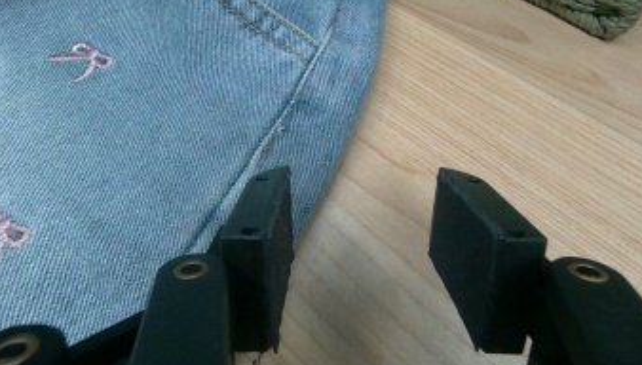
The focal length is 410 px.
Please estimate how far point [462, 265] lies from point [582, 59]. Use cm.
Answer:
14.8 cm.
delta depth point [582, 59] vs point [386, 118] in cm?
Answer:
2.7 cm.
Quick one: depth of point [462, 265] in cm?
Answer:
8.2 cm.
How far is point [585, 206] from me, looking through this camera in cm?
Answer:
14.2 cm.
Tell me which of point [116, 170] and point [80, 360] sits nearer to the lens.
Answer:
Point [80, 360].
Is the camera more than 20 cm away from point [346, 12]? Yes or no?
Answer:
No.
